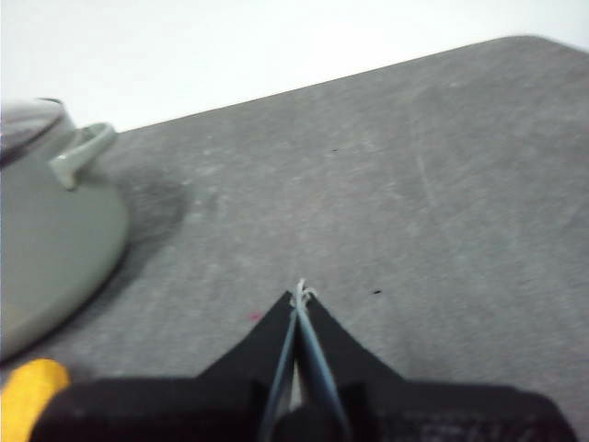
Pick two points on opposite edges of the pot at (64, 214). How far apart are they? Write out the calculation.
Real span ≈ 16.5 cm
Edge pixels: (64, 110), (64, 317)
Span in pixels = 317 - 110 = 207 px
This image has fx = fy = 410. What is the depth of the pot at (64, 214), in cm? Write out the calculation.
Depth = focal length · real span / span in pixels = 410 · 16.5 / 207 = 32.7 cm
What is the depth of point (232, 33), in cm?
67.4
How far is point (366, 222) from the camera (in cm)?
35.9
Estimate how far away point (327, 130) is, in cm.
54.3
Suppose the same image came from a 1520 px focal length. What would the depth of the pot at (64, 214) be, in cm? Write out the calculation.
Depth = focal length · real span / span in pixels = 1520 · 16.5 / 207 = 121.2 cm
